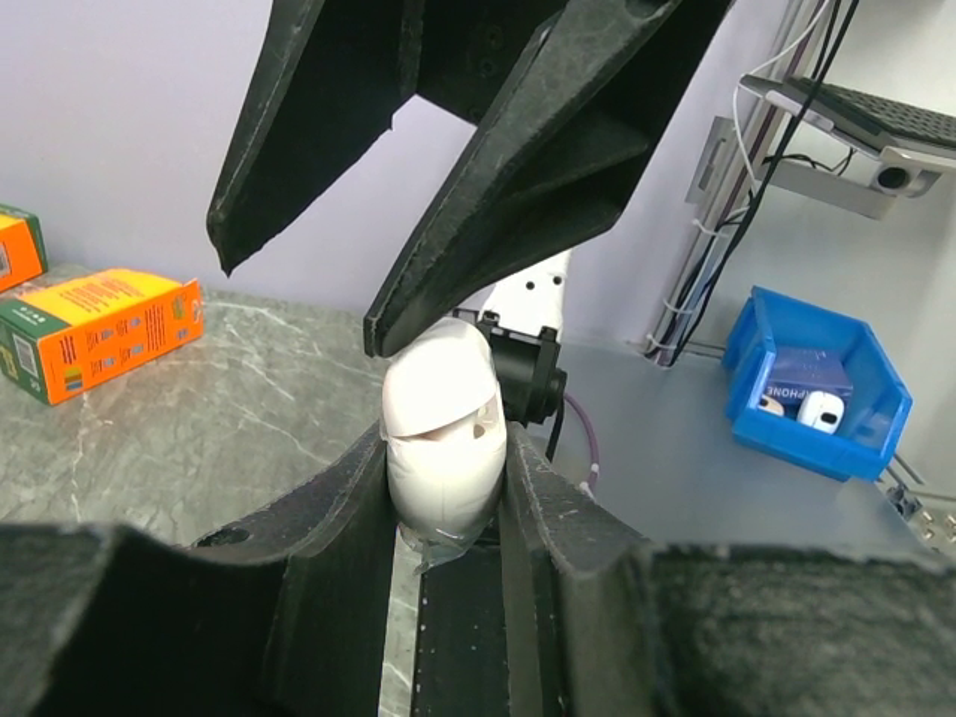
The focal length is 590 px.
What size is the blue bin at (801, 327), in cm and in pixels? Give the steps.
Actual size ≈ 22.6 cm
Edge pixels: (725, 355), (905, 420)
Size in the image = √((905 − 725)² + (420 − 355)²) = 191 px
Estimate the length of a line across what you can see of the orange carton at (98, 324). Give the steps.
Actual size ≈ 9.5 cm
Edge pixels: (84, 278), (114, 376)
Size in the image = √((114 − 84)² + (376 − 278)²) = 102 px
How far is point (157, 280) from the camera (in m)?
0.565
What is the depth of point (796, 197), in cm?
73.2
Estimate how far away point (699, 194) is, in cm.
71.1
